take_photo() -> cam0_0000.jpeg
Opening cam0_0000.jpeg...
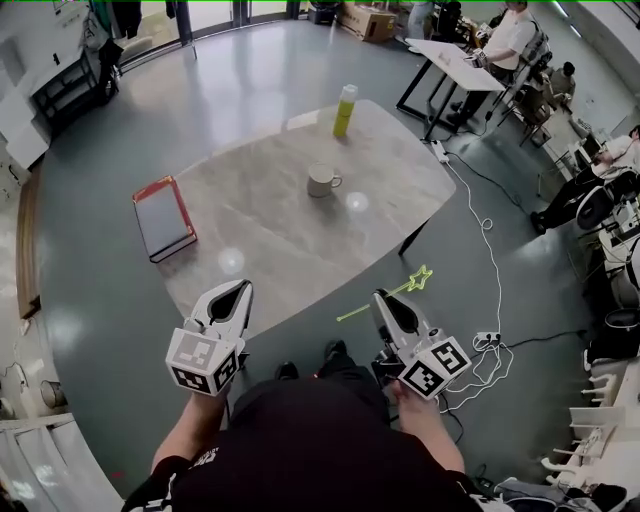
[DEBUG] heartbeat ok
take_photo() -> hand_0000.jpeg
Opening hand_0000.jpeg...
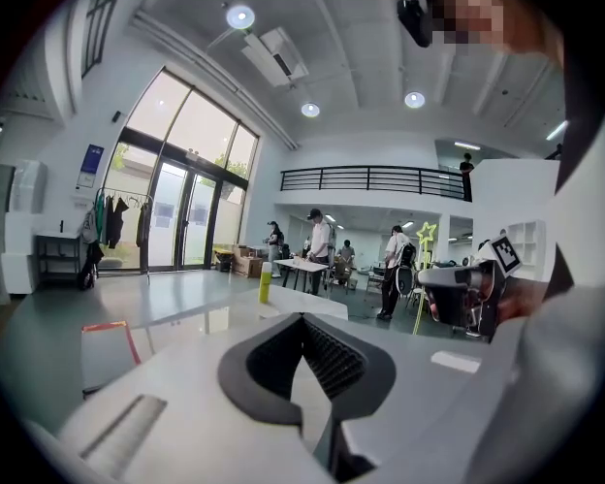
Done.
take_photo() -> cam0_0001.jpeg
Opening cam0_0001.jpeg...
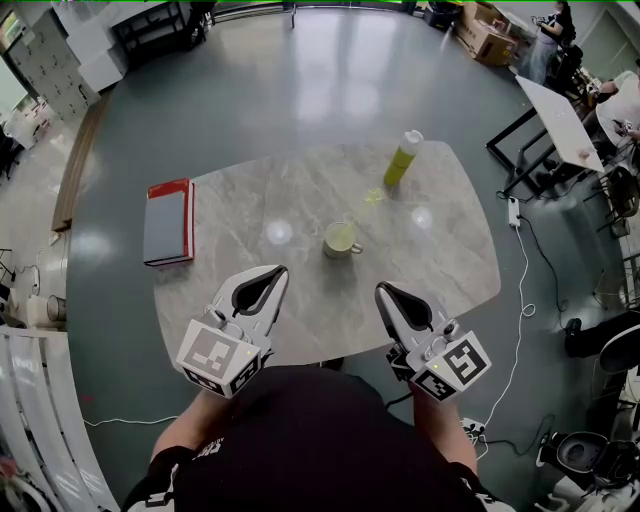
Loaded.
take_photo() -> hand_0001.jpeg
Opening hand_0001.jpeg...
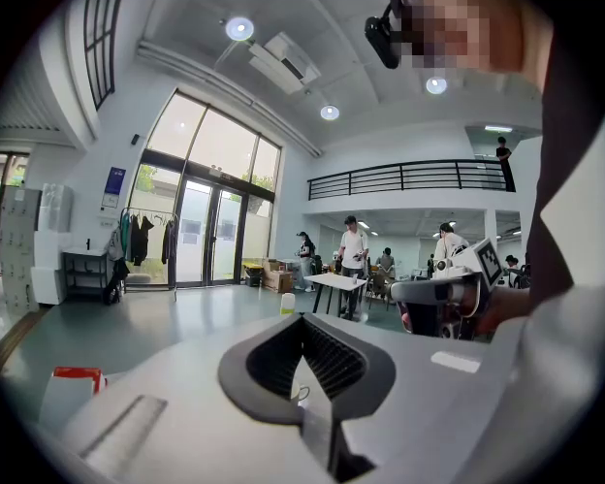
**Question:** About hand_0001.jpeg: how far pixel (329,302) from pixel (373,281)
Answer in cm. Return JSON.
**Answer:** {"answer_cm": 139}

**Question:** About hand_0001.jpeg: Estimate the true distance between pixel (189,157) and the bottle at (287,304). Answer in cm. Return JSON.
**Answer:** {"answer_cm": 369}

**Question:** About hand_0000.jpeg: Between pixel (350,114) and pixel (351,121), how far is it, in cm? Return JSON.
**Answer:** {"answer_cm": 34}

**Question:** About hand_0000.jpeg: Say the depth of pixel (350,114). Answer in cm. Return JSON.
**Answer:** {"answer_cm": 420}

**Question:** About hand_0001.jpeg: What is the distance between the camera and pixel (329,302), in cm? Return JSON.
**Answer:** {"answer_cm": 244}

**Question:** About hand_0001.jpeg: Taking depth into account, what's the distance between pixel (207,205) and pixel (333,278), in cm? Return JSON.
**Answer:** {"answer_cm": 307}

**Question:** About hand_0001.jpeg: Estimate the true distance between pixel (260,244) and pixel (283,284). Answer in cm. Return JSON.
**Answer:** {"answer_cm": 136}

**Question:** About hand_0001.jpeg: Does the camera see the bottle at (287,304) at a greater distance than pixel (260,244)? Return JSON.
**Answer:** {"answer": false}

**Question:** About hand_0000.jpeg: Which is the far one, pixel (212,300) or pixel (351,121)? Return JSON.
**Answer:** {"answer": "pixel (351,121)"}

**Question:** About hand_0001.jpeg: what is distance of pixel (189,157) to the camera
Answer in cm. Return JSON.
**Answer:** {"answer_cm": 244}

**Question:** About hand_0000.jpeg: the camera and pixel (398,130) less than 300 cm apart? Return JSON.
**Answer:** {"answer": false}

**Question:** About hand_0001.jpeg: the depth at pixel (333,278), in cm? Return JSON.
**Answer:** {"answer_cm": 206}

